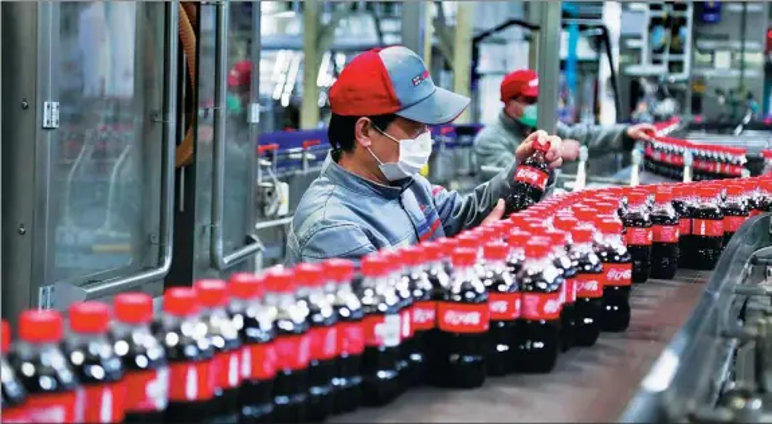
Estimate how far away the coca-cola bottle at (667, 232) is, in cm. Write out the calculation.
Edges: (665, 186), (665, 279)
Actual size ≈ 26.9 cm
Apparent size = 279 - 186 = 93 px
Focal length ≈ 1190 px
Depth = focal length * actual size / apparent size = 1190 * 26.9 / 93 = 344.2 cm
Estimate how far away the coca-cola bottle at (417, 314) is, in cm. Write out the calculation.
Edges: (414, 246), (423, 382)
Actual size ≈ 25.6 cm
Apparent size = sqrt((423 - 414)^2 + (382 - 246)^2) = 136 px
Depth = focal length * actual size / apparent size = 1190 * 25.6 / 136 = 224.0 cm
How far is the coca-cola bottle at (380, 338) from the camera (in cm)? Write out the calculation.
Edges: (378, 254), (383, 404)
Actual size ≈ 26.7 cm
Apparent size = sqrt((383 - 378)^2 + (404 - 254)^2) = 150 px
Depth = focal length * actual size / apparent size = 1190 * 26.7 / 150 = 211.8 cm
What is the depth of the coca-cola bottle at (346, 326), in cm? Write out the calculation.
Edges: (341, 259), (353, 408)
Actual size ≈ 25.9 cm
Apparent size = sqrt((353 - 341)^2 + (408 - 259)^2) = 149 px
Depth = focal length * actual size / apparent size = 1190 * 25.9 / 149 = 206.9 cm
